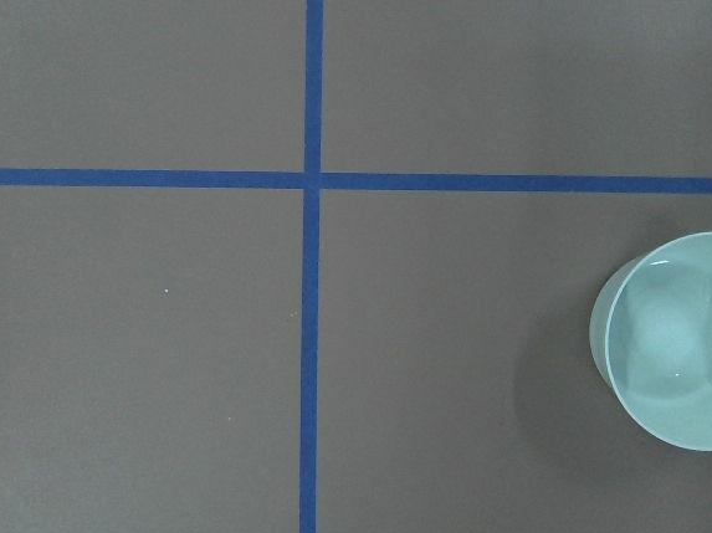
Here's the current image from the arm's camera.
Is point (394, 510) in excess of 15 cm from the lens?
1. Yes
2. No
1.
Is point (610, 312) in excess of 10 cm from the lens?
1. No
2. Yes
2.
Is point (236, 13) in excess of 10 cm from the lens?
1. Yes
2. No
1.
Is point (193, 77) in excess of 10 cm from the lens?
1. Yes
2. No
1.
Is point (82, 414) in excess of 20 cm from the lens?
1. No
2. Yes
2.
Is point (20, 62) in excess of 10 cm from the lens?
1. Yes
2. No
1.
